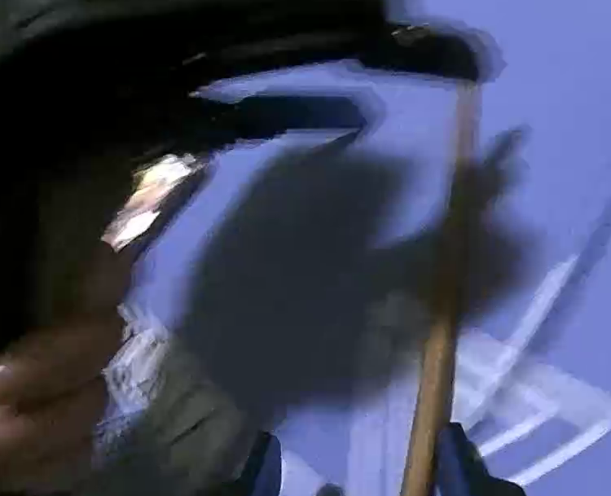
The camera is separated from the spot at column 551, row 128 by 5.9 inches.
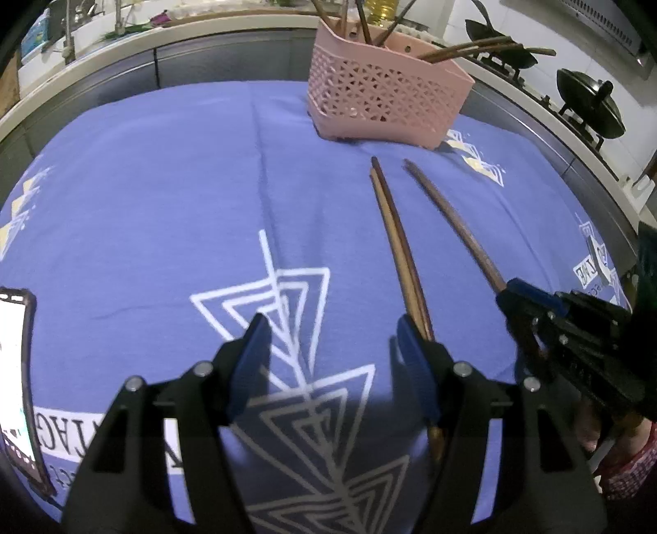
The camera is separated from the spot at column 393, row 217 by 7.1 inches.
